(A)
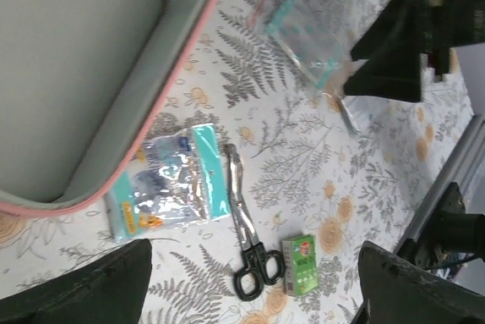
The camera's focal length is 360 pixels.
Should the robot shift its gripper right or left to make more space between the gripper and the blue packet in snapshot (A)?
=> right
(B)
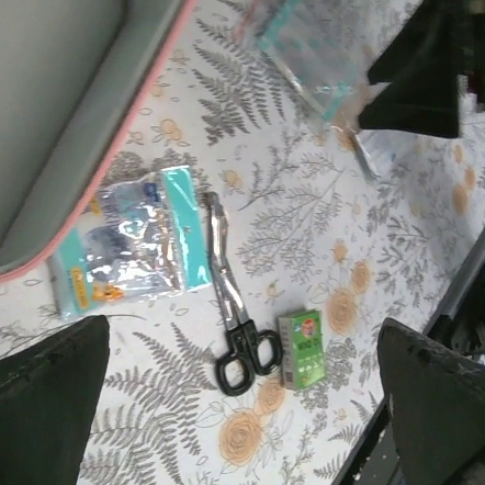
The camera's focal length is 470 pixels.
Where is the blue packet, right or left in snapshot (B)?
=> left
